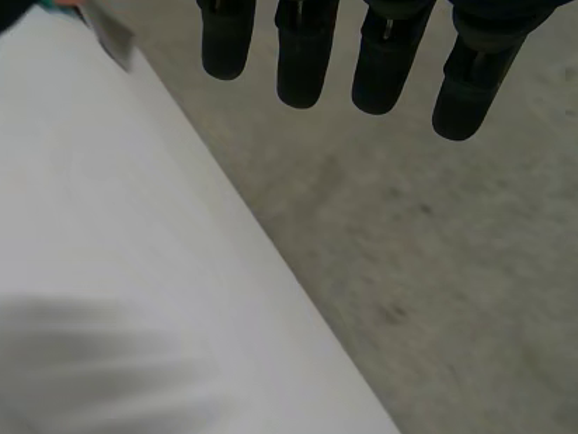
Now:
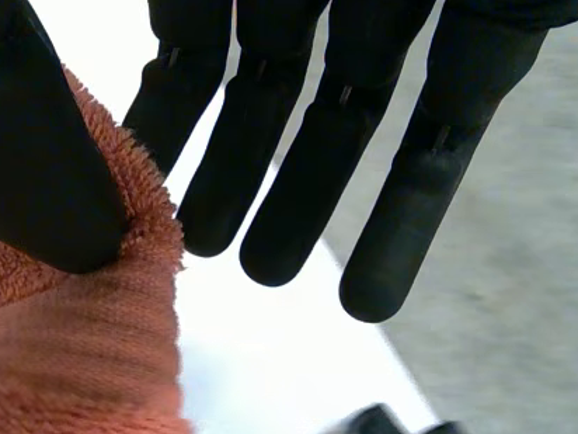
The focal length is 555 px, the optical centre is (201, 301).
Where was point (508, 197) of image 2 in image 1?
[570, 353]
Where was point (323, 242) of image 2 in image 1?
[373, 392]
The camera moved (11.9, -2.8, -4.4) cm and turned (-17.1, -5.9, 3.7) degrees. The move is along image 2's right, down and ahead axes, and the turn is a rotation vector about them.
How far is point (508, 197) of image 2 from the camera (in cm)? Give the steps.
Same point in image 1: (570, 353)
Lens distortion: small
Corrected for the turn = (570, 353) rotated by (17.1, 5.9, -3.7) degrees = (667, 154)
Parallax in x = 667 - 508 = 159 px
Pixels from centre = 667 - 201 = 466 px
Depth = (focal length * move right - pixels from centre * move ahead) / parallax = (555 * 11.9 - 466 * (-4.4)) / 159 = (6604.5 - (-2050.4)) / 159 = 8654.9 / 159 = 54.4 cm
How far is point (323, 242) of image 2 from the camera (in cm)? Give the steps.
Same point in image 1: (373, 392)
Lens distortion: small
Corrected for the turn = (373, 392) rotated by (17.1, 5.9, -3.7) degrees = (438, 212)
Parallax in x = 438 - 323 = 115 px
Pixels from centre = 438 - 201 = 237 px
Depth = (focal length * move right - pixels from centre * move ahead) / parallax = (555 * 11.9 - 237 * (-4.4)) / 115 = (6604.5 - (-1042.8)) / 115 = 7647.3 / 115 = 66.5 cm
